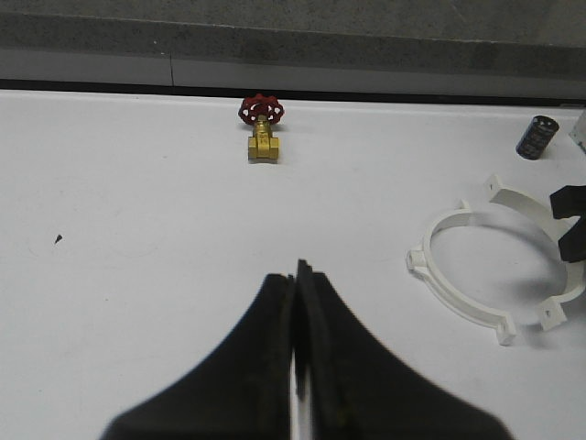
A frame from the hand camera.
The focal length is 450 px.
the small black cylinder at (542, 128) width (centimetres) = 2.9
